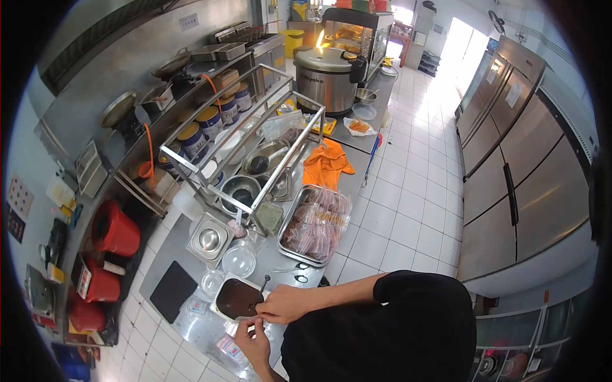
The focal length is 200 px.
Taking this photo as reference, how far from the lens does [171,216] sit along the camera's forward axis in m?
1.734

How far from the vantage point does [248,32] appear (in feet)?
6.596

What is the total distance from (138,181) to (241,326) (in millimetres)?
2185

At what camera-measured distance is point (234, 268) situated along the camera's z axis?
2.186 feet

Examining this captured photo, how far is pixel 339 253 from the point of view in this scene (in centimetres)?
155.8

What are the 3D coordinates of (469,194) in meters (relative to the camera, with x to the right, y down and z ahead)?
(1.596, -0.013, 1.408)

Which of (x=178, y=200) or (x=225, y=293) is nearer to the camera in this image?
(x=225, y=293)

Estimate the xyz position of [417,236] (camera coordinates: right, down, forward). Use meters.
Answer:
(1.087, 0.392, 1.638)

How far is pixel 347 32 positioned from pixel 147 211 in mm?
2350

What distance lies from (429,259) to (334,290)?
162.3 cm

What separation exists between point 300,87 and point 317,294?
1.108 m

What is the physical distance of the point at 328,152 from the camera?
0.909 m

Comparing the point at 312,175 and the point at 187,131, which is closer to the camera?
the point at 312,175

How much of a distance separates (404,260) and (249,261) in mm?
1401

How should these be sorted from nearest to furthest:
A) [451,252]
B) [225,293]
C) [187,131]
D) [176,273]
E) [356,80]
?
[225,293]
[176,273]
[356,80]
[451,252]
[187,131]

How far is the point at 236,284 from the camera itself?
2.034 ft

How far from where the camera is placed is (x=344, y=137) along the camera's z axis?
106.5 centimetres

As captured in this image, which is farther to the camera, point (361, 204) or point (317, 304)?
point (361, 204)

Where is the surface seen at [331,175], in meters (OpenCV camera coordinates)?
(0.120, -0.091, 0.886)

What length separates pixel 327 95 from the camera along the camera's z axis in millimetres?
1029

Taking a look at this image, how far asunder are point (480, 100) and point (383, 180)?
78.09 inches

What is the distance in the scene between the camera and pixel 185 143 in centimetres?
178.8

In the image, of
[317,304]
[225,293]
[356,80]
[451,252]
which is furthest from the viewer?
[451,252]
